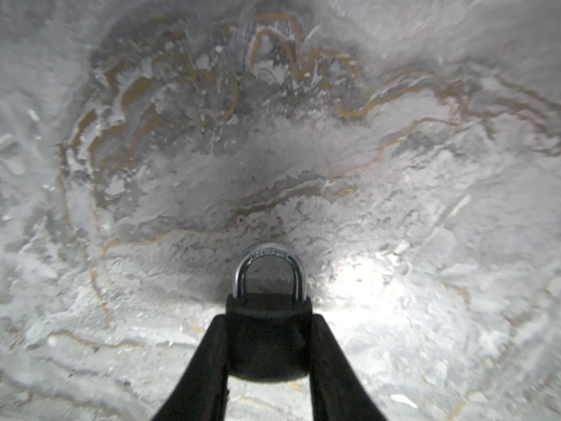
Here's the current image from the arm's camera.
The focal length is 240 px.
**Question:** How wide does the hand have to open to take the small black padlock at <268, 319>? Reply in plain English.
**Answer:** Close to 32 mm.

